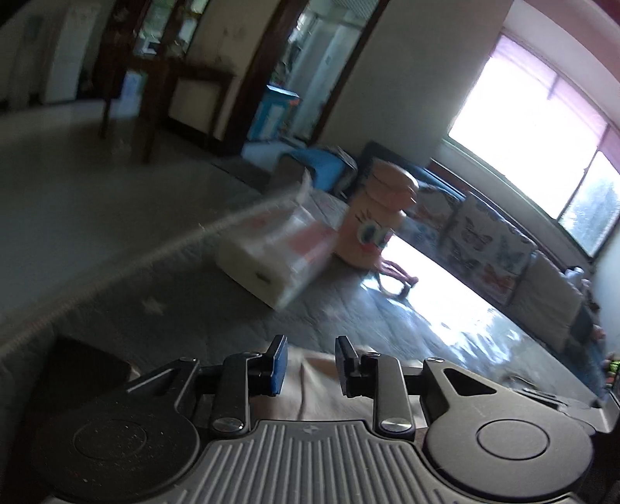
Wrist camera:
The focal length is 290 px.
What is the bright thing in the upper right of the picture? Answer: It is a window with daylight coming through it.
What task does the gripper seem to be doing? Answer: Handling a pale cloth on a table
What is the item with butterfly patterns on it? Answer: It is a cushion.
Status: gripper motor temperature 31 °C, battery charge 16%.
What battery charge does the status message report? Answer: 16%
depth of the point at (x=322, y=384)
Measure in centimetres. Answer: 22.2 centimeters
